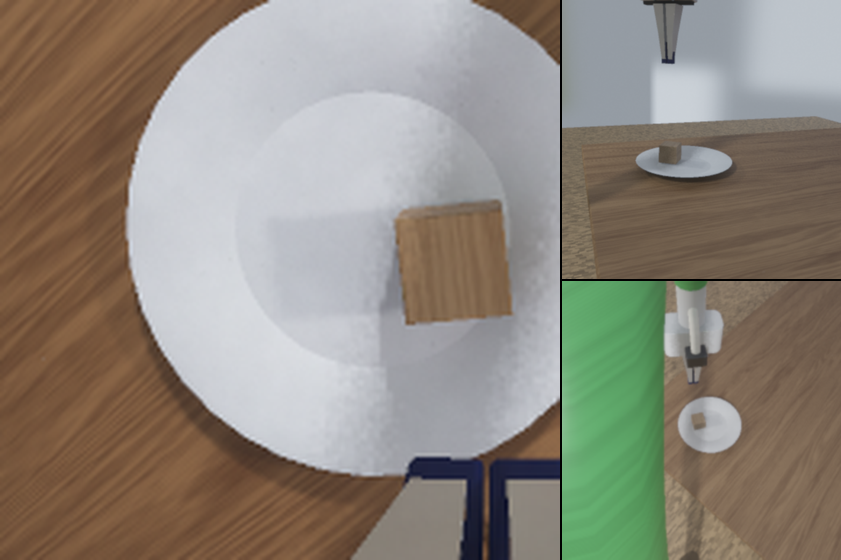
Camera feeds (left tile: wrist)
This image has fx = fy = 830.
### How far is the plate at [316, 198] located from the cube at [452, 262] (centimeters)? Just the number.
6.4

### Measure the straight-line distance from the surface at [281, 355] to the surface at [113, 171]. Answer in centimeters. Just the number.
9.6

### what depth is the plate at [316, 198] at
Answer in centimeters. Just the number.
30.1

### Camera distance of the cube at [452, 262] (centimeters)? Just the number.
25.7

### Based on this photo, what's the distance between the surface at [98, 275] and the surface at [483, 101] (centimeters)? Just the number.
16.6

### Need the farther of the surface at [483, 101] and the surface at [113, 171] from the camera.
surface at [113, 171]

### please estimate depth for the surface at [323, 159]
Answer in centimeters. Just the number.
29.7

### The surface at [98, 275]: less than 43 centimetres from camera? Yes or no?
yes

